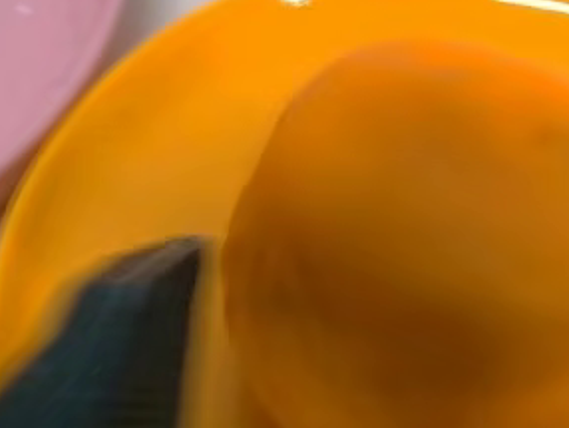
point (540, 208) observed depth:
0.093m.
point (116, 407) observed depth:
0.069m.
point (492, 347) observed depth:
0.094m.
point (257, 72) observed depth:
0.193m.
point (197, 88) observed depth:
0.188m.
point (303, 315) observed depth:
0.102m.
